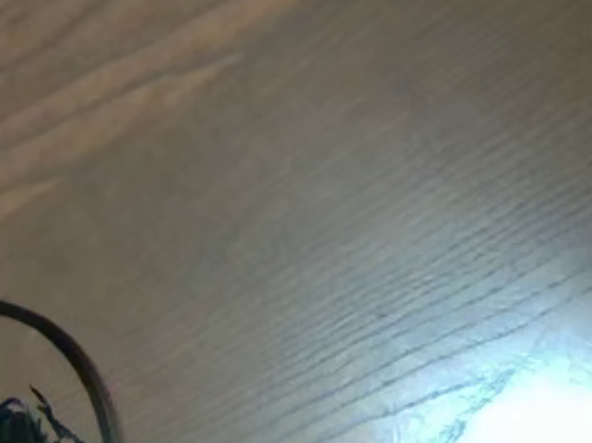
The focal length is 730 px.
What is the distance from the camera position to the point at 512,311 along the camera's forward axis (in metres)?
0.315

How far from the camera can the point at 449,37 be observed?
0.301m

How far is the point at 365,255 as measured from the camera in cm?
32.6

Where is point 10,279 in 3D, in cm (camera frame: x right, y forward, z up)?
(-13.3, 36.7, -2.7)

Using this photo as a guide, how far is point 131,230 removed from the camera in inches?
13.72

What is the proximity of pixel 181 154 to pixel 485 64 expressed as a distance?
5.50 inches

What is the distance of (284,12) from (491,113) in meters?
0.098

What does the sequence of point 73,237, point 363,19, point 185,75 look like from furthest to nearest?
point 73,237 > point 185,75 > point 363,19

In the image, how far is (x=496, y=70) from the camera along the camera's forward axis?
298 millimetres

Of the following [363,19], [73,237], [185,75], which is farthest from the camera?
[73,237]

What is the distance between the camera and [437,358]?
1.070 feet

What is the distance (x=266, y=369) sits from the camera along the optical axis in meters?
0.346

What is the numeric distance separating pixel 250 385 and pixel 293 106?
13.1 cm

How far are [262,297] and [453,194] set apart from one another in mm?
99

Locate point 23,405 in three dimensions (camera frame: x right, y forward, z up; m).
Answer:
(-0.130, 0.377, -0.090)

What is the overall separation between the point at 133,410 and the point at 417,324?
0.472ft

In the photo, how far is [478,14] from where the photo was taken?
0.972 feet

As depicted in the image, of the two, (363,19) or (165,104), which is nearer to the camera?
(363,19)

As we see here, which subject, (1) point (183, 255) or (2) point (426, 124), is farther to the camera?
(1) point (183, 255)

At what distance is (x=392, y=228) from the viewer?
321 millimetres

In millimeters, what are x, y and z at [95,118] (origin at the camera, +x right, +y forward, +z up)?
(-88, 343, 47)
